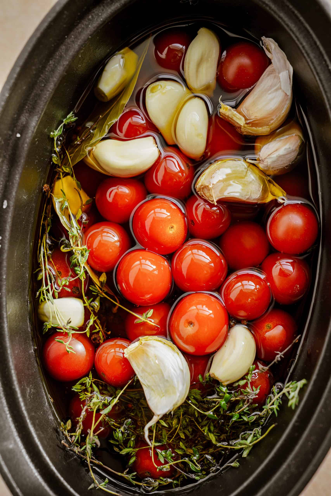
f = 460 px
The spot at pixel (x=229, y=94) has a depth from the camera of 8.6 inches.
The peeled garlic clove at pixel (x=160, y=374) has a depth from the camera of 7.8 inches.
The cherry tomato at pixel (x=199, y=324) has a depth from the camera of 7.8 inches.
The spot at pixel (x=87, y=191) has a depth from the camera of 8.8 inches.
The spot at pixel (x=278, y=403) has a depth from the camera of 7.7 inches.
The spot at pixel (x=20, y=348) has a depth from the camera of 8.0 inches.
